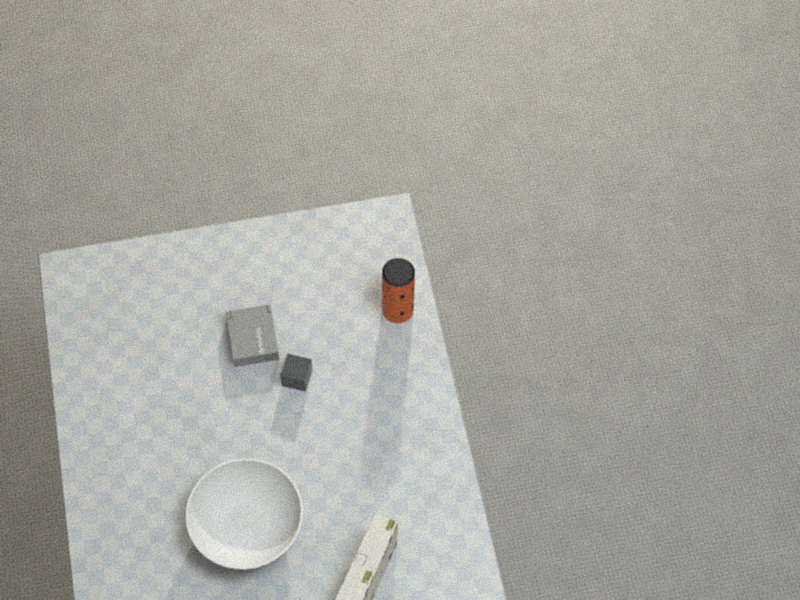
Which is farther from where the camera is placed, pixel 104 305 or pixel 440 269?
pixel 440 269

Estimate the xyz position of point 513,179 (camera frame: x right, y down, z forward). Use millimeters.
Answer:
(256, -272, 3512)

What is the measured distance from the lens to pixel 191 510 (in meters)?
2.363

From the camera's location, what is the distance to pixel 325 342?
8.368 feet

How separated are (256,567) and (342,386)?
1.138ft

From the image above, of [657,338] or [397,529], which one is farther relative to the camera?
[657,338]

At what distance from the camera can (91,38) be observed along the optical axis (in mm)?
3687

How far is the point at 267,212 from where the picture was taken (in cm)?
346.4

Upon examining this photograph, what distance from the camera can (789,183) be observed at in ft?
11.528

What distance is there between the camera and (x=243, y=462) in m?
2.394

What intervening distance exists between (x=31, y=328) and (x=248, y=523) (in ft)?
3.656

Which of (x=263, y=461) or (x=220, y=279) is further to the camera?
(x=220, y=279)

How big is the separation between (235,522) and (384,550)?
0.259 meters

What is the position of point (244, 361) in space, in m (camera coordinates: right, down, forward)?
(-0.252, 0.100, 2.516)

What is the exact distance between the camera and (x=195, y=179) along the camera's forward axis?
11.494 ft

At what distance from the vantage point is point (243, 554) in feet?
7.780

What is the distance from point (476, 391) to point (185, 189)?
0.811 metres

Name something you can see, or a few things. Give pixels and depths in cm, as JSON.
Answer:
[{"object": "block", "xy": [296, 372], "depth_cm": 247.9}, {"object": "bowl", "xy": [244, 513], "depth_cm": 240.5}]
